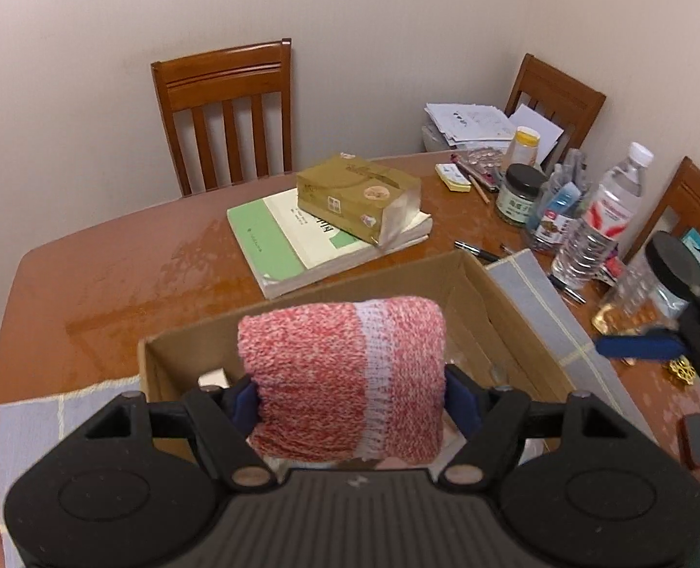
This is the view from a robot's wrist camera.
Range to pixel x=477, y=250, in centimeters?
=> Roughly 47.1 centimeters.
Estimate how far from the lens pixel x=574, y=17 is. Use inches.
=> The camera is 31.3 inches from pixel x=574, y=17.
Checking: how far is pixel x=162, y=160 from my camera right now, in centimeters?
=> 97.4 centimeters or so.
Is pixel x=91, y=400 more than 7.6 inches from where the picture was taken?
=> Yep.
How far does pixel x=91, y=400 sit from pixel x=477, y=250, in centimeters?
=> ~51.3 centimeters
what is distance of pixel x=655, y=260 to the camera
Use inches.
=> Looks like 11.5 inches.
